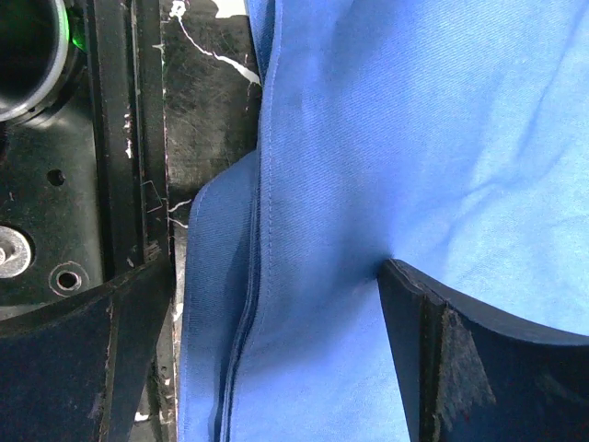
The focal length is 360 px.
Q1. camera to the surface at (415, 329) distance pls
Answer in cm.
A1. Approx. 10.6 cm.

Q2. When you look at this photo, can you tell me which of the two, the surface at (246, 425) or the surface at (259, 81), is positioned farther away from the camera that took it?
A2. The surface at (246, 425).

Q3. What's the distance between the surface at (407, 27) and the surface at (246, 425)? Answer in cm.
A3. Approx. 17.9 cm.

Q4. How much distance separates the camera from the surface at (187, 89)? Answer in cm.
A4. Approx. 13.8 cm.

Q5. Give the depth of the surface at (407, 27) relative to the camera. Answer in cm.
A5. Approx. 12.7 cm.

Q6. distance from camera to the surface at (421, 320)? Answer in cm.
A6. Approx. 10.0 cm.

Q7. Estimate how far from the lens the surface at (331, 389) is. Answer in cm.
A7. Approx. 17.2 cm.

